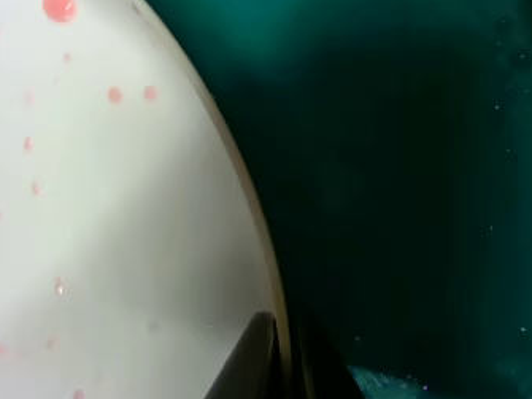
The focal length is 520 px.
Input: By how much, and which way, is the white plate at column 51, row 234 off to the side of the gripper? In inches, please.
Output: 2 in left.
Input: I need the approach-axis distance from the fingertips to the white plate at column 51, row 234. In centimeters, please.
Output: Roughly 2 cm.
